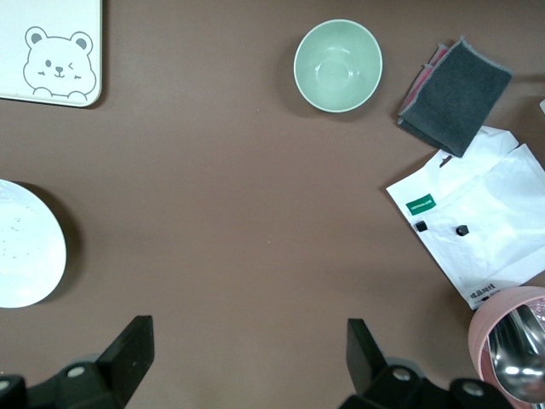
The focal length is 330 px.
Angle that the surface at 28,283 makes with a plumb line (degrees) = 61
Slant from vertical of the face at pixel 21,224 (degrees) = 89
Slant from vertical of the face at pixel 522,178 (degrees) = 89
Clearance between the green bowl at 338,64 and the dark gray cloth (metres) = 0.06
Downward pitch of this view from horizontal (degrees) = 79
